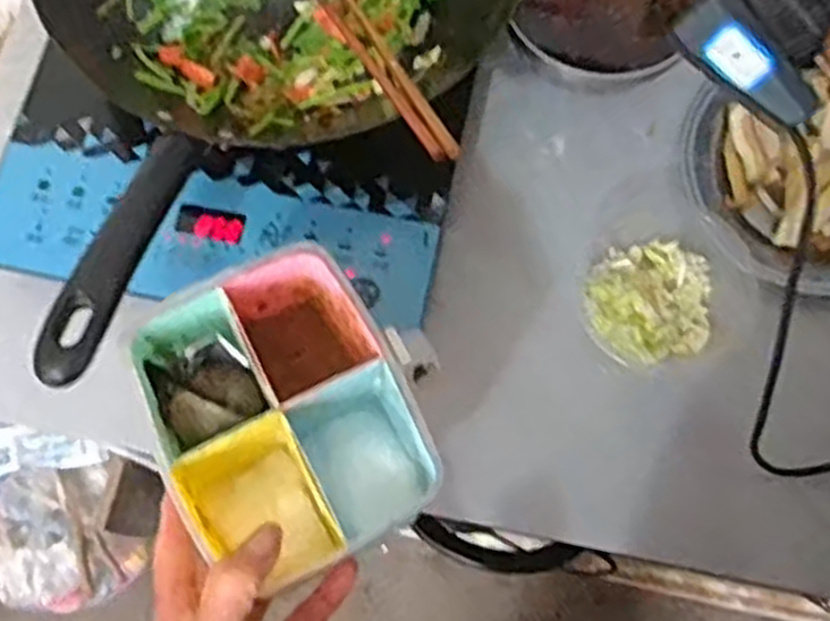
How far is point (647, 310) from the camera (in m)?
0.557
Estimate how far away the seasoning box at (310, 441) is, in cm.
43.7
